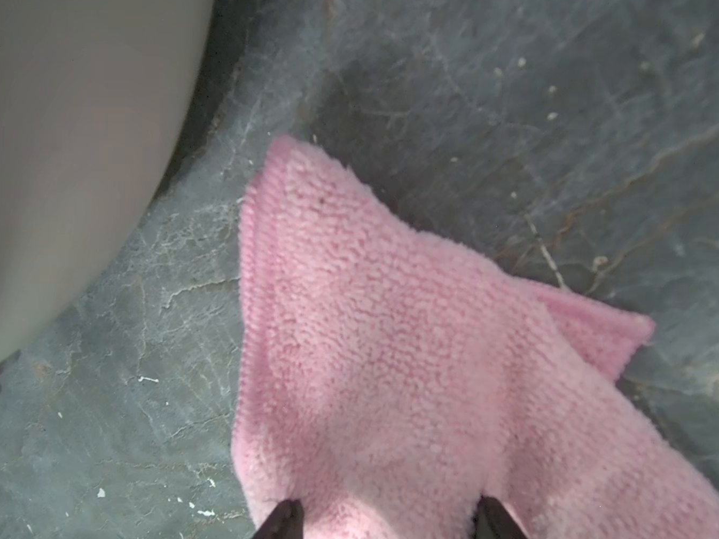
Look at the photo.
* **fingertip plane to the pink terry cloth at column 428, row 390:** 0.4 in.
* **gripper centering move for the pink terry cloth:** 0.4 in right, 1.2 in up.
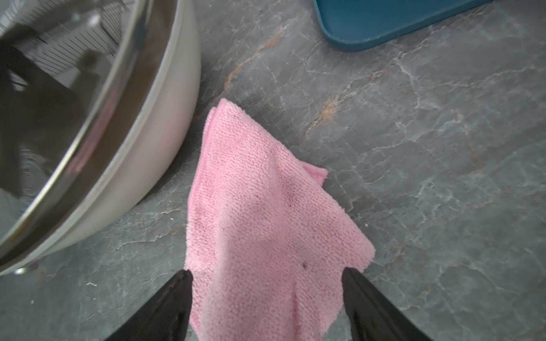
* **fingertip plane to the pink terry cloth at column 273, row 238:** 1.2 in.
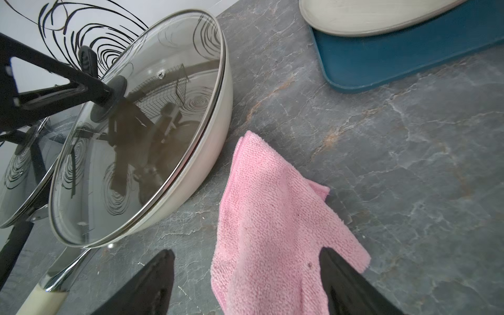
* **fingertip plane to the pink terry cloth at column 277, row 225:** 1.9 in.
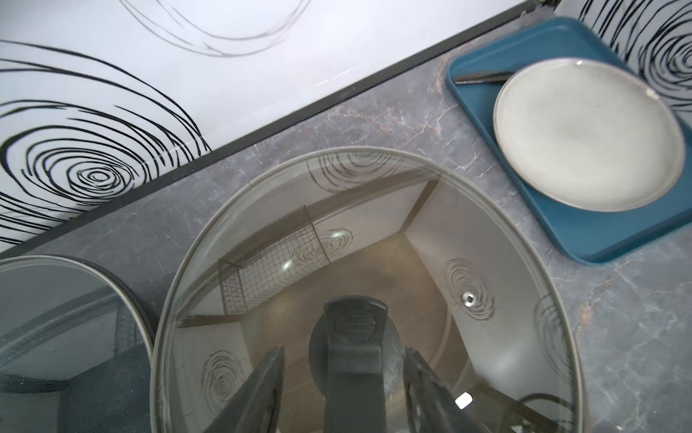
* **fingertip plane to the lid at column 94, row 390:** 3.8 in.
